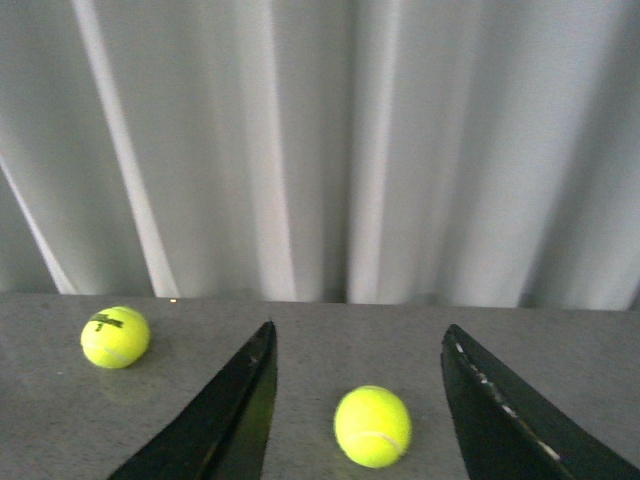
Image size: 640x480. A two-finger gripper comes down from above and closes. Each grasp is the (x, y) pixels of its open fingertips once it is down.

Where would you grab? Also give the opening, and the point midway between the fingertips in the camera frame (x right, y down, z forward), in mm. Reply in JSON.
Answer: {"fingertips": [[74, 354], [156, 323]], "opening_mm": 90, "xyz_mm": [-234, 108, 457]}

